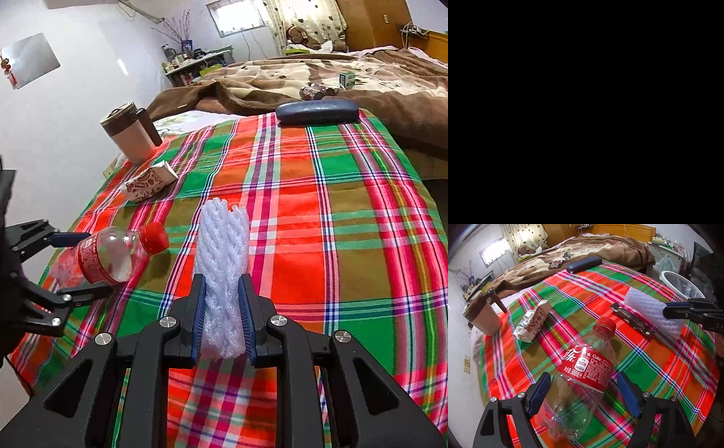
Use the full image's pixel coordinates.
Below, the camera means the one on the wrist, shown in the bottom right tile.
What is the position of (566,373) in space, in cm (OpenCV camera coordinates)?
(-1.7, 2.7, 9.5)

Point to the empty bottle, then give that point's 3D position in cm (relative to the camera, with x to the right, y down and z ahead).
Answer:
[582,377], at (-0.2, 2.9, 9.2)

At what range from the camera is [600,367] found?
99mm

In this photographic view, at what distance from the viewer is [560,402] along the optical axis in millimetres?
86

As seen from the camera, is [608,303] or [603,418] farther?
[608,303]

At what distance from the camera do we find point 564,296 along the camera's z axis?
238 mm

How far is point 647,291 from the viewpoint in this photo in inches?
8.20

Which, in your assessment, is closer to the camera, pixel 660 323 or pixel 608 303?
pixel 660 323

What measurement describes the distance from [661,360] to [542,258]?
1.28 metres

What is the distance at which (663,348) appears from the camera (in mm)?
142

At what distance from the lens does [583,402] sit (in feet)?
0.29

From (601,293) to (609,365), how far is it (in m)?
0.18

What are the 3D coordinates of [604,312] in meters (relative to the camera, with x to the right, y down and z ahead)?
(0.037, -0.062, 0.194)

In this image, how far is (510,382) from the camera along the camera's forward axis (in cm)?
15.4

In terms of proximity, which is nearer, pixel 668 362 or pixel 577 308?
pixel 668 362

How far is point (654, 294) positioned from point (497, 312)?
0.64m

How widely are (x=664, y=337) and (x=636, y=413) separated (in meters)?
0.15

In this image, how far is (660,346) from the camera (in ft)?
0.48
